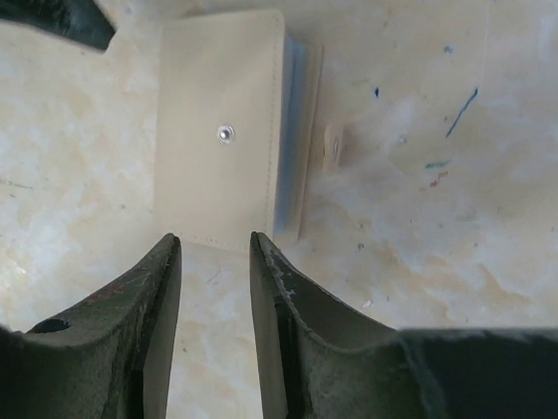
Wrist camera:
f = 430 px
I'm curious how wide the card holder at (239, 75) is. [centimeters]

7.7cm

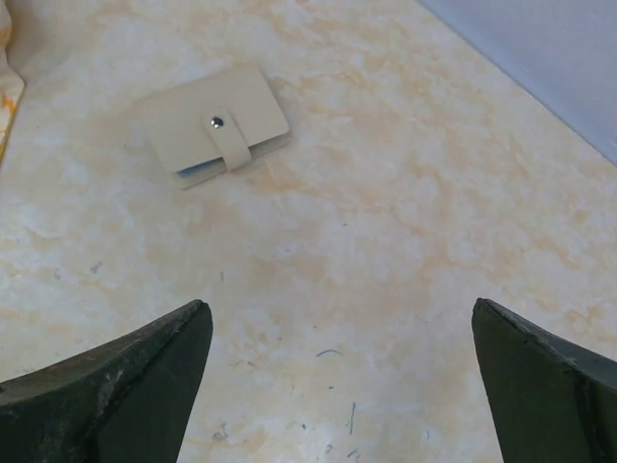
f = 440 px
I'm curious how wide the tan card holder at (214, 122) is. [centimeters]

10.4cm

